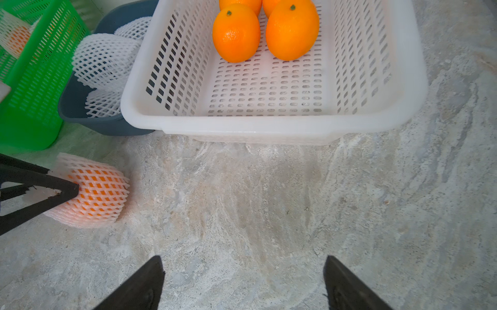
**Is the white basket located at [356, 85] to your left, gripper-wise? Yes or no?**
no

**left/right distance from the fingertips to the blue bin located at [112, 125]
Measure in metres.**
About 0.198 m left.

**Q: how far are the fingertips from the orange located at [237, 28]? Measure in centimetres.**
approx 28.3 cm

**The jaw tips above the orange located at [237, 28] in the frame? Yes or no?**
No.

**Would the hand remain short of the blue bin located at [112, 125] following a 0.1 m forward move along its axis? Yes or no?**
yes

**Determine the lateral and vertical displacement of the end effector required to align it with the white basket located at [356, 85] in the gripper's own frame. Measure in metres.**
Shift 0.125 m right and 0.075 m up.

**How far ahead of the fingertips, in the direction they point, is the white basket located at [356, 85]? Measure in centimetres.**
Looks like 14.6 cm.

